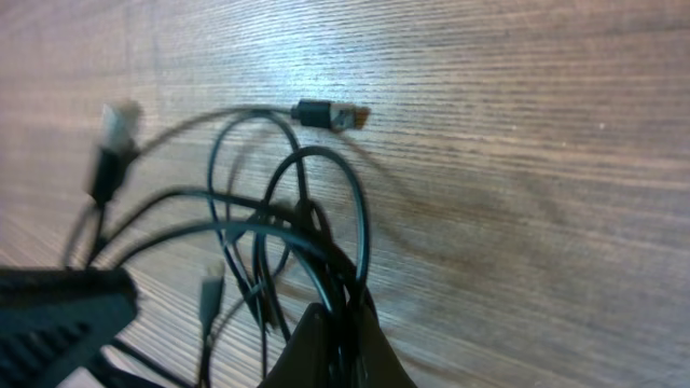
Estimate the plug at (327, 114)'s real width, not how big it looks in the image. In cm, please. About 1.4 cm.
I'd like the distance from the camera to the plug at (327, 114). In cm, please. About 18.6 cm.
